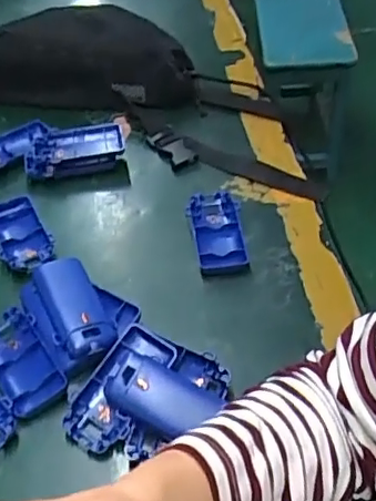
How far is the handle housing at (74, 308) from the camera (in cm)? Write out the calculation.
Endpoints: (49, 261), (99, 352)
Physical size ≈ 8.5 cm
Size in the image = sqrt((99 - 49)^2 + (352 - 261)^2) = 104 px
Focal length ≈ 620 px
Distance from the camera = focal length * physical size / size in the image = 620 * 8.5 / 104 = 50.7 cm
